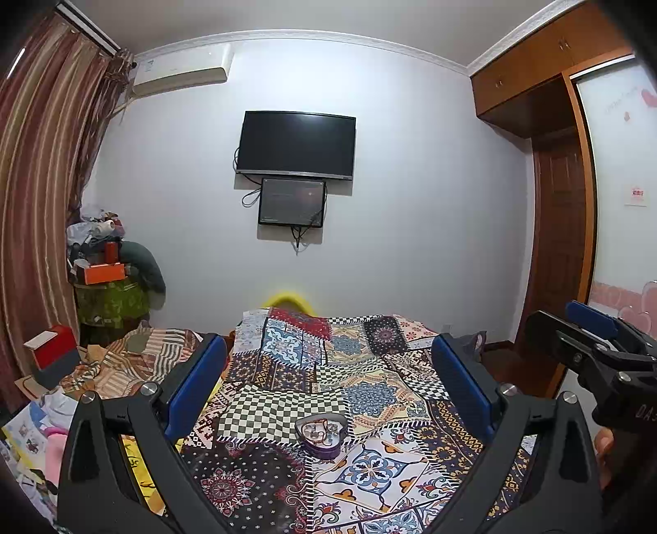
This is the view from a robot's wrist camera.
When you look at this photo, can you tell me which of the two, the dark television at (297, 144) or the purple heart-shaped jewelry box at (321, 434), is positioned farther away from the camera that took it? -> Probably the dark television.
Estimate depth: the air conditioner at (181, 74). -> I'd say 3.9ft.
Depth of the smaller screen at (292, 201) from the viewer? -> About 4.8ft from the camera.
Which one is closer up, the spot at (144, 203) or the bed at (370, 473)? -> Pretty sure it's the bed at (370, 473).
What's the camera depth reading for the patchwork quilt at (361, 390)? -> The depth is 1.8ft.
